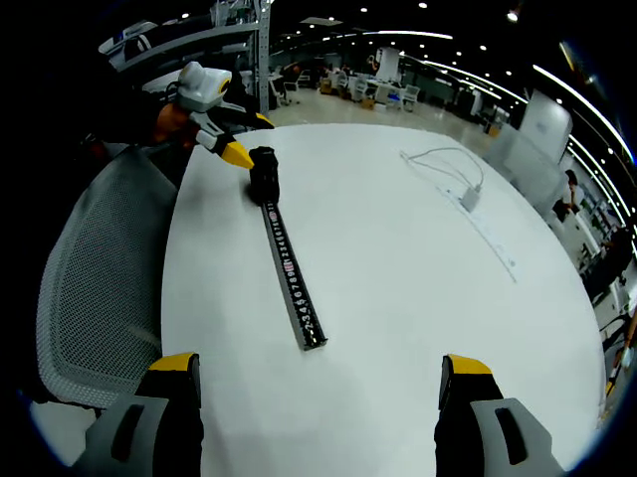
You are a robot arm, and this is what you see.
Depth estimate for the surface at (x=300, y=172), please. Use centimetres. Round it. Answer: 39
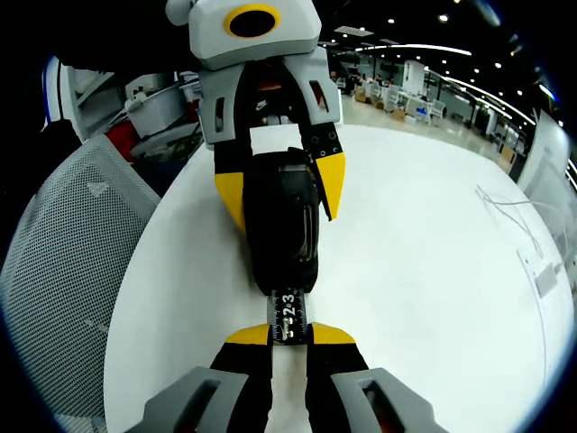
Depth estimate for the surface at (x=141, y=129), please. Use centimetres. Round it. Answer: 82
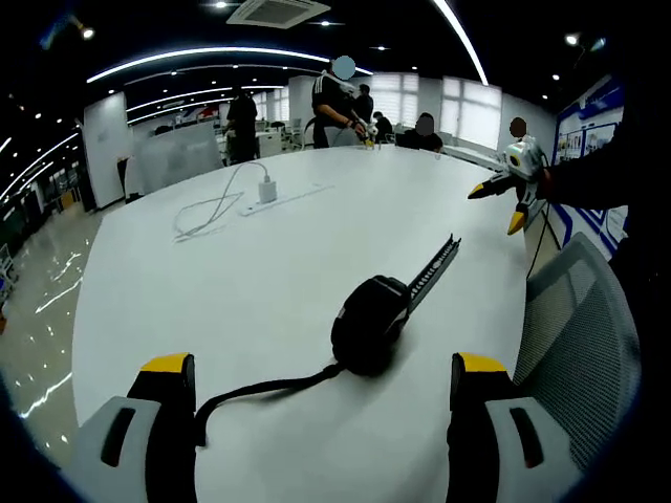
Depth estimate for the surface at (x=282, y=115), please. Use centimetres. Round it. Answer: 557
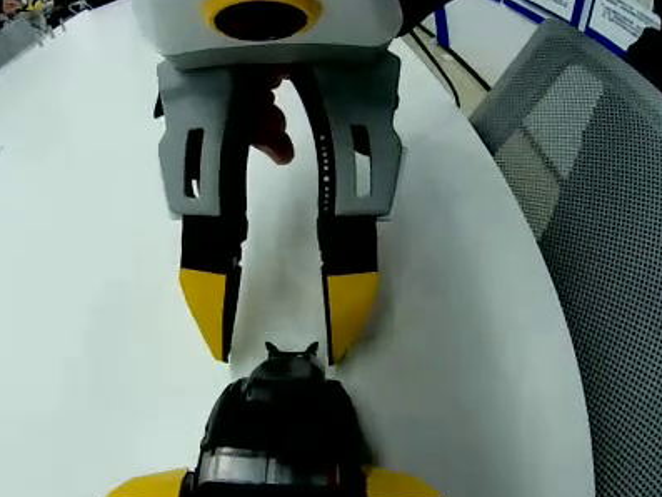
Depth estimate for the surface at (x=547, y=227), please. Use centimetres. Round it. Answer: 27
